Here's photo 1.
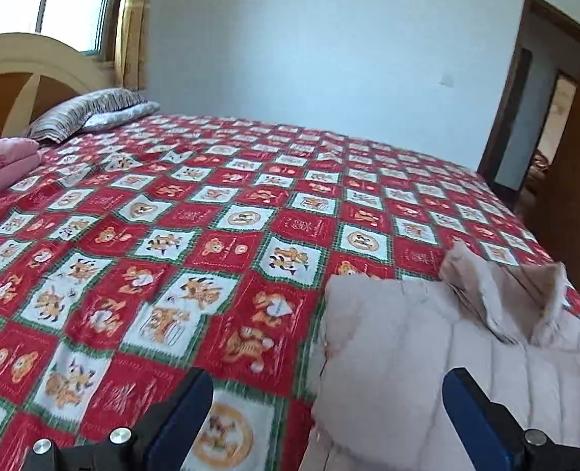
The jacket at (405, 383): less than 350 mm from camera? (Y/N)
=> Y.
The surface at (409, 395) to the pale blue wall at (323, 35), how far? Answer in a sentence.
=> In the real scene, the surface at (409, 395) and the pale blue wall at (323, 35) are separated by 2206 mm, point to point.
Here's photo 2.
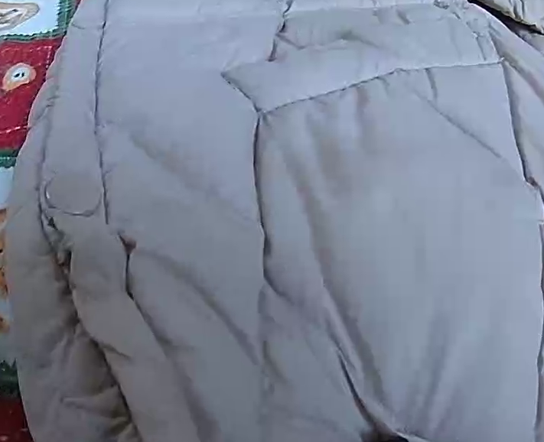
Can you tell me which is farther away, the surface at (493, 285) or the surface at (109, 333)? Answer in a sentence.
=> In this photo, of the surface at (493, 285) and the surface at (109, 333), the more distant one is the surface at (493, 285).
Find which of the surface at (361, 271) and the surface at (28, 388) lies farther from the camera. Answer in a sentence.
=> Of the surface at (361, 271) and the surface at (28, 388), the more remote from the camera is the surface at (361, 271).
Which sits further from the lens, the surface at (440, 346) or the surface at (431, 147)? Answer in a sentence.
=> Checking the surface at (431, 147) against the surface at (440, 346), the farther from the camera turns out to be the surface at (431, 147).
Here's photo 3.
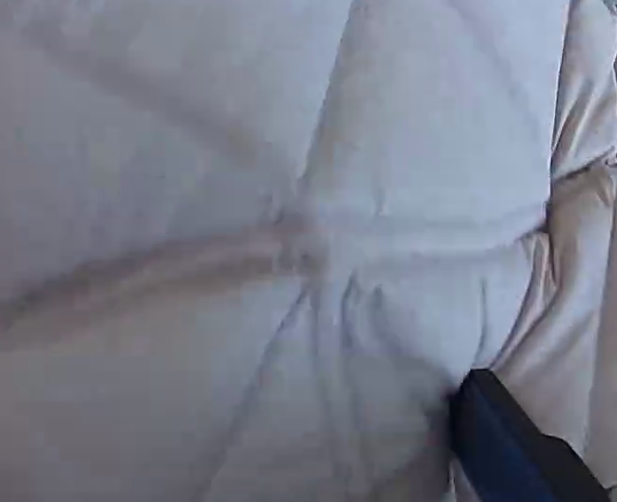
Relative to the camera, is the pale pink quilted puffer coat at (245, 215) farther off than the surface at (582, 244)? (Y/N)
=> N.
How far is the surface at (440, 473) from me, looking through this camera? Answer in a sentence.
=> Seen from the camera, the surface at (440, 473) lies at a depth of 115 mm.
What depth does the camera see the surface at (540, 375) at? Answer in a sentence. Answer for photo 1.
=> The surface at (540, 375) lies at roughly 242 mm from the camera.
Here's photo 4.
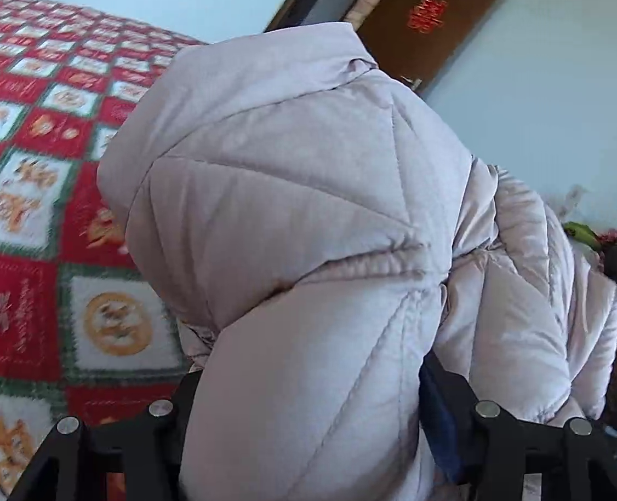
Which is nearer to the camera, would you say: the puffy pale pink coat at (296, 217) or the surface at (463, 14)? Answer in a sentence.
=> Comparing how far the puffy pale pink coat at (296, 217) and the surface at (463, 14) are from the camera, the nearer is the puffy pale pink coat at (296, 217).
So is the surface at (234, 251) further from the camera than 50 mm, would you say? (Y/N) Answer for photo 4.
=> Y.
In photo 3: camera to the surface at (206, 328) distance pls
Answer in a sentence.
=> The distance between the lens and the surface at (206, 328) is 99 mm.
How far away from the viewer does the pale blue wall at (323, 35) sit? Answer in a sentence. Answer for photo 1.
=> The range from the camera to the pale blue wall at (323, 35) is 1826 mm.
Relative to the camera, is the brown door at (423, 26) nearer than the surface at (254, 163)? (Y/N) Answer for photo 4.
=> N.
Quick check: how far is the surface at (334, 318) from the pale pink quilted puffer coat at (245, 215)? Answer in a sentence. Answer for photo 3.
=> The actual distance between the surface at (334, 318) and the pale pink quilted puffer coat at (245, 215) is close to 26 mm.
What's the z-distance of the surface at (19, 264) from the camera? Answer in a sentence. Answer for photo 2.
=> Relative to the camera, the surface at (19, 264) sits at a depth of 116 mm.
